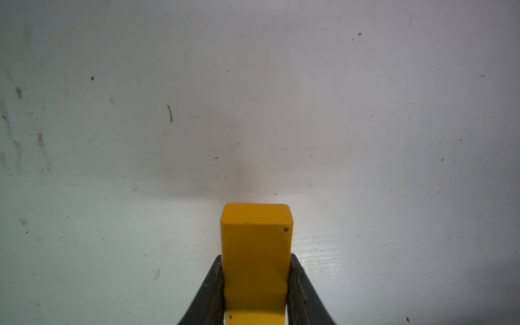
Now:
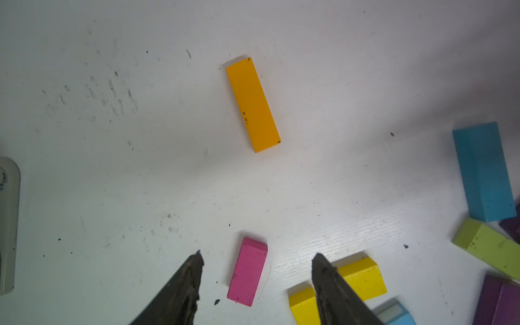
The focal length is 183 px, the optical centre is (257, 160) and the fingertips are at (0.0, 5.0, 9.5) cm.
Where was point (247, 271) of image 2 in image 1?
out of view
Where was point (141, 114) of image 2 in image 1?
[56, 183]
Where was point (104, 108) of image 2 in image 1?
out of view
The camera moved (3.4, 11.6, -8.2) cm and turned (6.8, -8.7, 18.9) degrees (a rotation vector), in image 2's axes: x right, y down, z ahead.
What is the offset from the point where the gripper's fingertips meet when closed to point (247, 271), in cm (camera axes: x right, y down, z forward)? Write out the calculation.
Match in image 1: out of view, so can't triangulate
Depth ≈ 19.5 cm
Right of the camera ≈ -1.1 cm
Down from the camera ≈ 11.2 cm
From the fingertips = (right, down, depth) − fingertips = (-1.1, 11.2, 19.5) − (0.0, 5.0, 9.5) = (-1.1, 6.2, 10.0) cm
Would closing now pinch that exact spot? no
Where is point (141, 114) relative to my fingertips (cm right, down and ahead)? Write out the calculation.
Match in image 1: (56, 183)
Lens distortion: small
With the camera's turn undone = (56, 183) rotated by (-6.8, 8.7, -18.9) degrees = (121, 255)
Parallax in y = 255 − 114 = 141 px
Pixels from centre = 255 − 160 = 95 px
Depth = (focal length × move down − pixels from centre × move ahead) ÷ parallax = (183 × 11.6 − 95 × (-8.2)) ÷ 141 = (2122.8 − (-779)) ÷ 141 = 2901.8 ÷ 141 = 20.6 cm
Right of the camera ≈ -13.1 cm
Down from the camera ≈ -4.8 cm
From the fingertips = (right, down, depth) − fingertips = (-13.1, -4.8, 20.6) − (0.0, 5.0, 9.5) = (-13.1, -9.8, 11.1) cm
Would closing now pinch that exact spot? no
